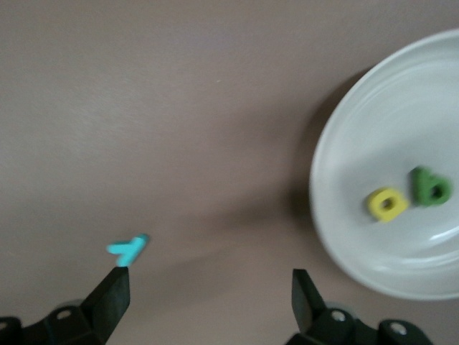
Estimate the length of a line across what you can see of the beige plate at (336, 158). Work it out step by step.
Real span: about 17.6 cm
Edge pixels: (384, 60), (384, 293)
Apparent span = 293 - 60 = 233 px
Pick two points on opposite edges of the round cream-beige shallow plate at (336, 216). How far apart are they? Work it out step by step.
Real span: about 17.6 cm
Edge pixels: (384, 60), (384, 293)
Apparent span = 293 - 60 = 233 px
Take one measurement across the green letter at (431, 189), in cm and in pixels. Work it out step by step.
Real span: about 2.9 cm
Edge pixels: (429, 169), (433, 206)
Apparent span = sqrt((433 - 429)^2 + (206 - 169)^2) = 37 px
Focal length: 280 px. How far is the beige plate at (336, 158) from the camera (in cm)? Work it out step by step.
Distance = focal length * real span / apparent span = 280 * 17.6 / 233 = 21.2 cm
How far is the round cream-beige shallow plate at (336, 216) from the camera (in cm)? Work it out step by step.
Distance = focal length * real span / apparent span = 280 * 17.6 / 233 = 21.2 cm
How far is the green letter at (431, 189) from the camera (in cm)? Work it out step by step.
Distance = focal length * real span / apparent span = 280 * 2.9 / 37 = 21.9 cm
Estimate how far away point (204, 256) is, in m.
0.247
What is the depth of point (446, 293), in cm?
22.2
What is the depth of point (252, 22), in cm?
20.2
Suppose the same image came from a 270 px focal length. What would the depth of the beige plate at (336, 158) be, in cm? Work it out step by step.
Distance = focal length * real span / apparent span = 270 * 17.6 / 233 = 20.4 cm
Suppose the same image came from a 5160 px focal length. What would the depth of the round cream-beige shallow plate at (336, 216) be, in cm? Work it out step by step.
Distance = focal length * real span / apparent span = 5160 * 17.6 / 233 = 389.8 cm
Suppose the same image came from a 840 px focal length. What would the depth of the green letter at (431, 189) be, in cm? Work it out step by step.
Distance = focal length * real span / apparent span = 840 * 2.9 / 37 = 65.8 cm
